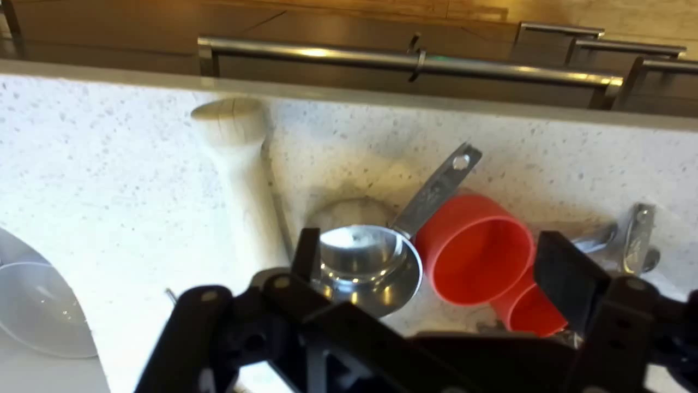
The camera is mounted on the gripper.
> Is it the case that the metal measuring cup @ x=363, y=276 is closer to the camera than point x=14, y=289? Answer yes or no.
Yes.
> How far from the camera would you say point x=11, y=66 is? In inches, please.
10.1 in.
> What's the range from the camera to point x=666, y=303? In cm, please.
11.4 cm.
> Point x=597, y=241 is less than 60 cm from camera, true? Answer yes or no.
Yes.
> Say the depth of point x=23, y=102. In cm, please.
25.6 cm.
